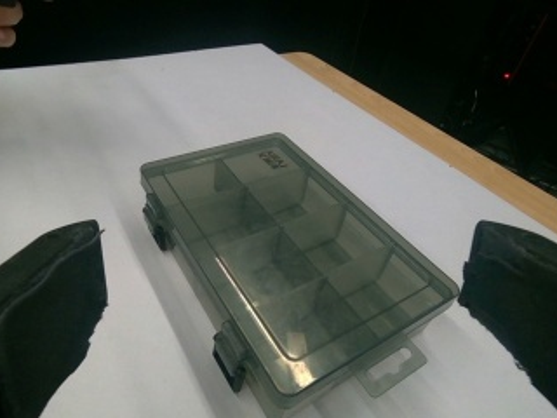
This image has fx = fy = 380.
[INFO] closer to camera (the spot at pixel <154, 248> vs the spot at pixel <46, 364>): the spot at pixel <46, 364>
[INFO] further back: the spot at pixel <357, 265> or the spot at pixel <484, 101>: the spot at pixel <484, 101>
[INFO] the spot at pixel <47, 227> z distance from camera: 28.1 centimetres
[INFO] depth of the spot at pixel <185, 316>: 24.4 centimetres
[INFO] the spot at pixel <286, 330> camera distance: 19.9 centimetres
